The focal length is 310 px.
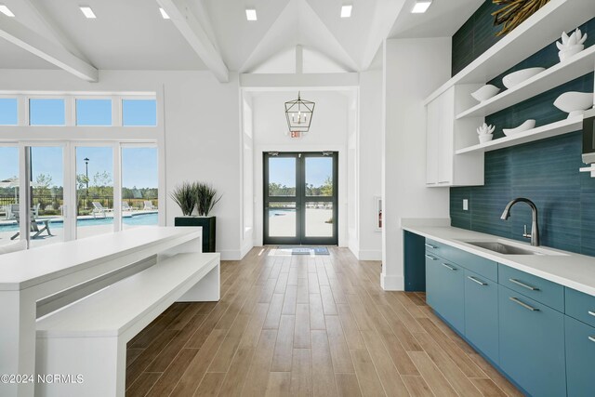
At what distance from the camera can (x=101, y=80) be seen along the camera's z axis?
5621 millimetres

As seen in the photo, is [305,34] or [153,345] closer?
[153,345]

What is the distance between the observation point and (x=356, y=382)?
1982mm

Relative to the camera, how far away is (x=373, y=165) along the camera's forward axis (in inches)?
221

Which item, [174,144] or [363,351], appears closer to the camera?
[363,351]

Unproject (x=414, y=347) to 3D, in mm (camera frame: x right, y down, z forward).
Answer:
(924, 1179, 2443)

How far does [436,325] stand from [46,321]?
9.62 ft

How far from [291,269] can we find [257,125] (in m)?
3.67

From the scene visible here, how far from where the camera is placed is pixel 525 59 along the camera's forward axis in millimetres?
2580

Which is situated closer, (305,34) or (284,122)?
(305,34)

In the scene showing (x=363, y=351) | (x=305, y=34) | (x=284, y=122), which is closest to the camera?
(x=363, y=351)

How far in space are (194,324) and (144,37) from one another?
15.3 ft

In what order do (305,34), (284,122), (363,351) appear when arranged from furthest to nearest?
(284,122) > (305,34) > (363,351)

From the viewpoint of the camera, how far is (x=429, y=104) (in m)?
3.76

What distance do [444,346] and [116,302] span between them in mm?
2419

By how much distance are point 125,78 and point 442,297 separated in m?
6.12

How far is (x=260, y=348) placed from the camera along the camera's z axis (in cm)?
242

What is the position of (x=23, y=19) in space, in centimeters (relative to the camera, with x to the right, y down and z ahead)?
(-414, -270, 466)

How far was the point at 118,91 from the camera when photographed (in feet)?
18.5

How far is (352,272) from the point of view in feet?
15.6

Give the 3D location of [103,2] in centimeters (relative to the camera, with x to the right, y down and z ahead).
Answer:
(-286, -289, 455)

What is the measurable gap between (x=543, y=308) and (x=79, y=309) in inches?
102

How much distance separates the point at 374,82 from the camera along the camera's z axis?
553cm
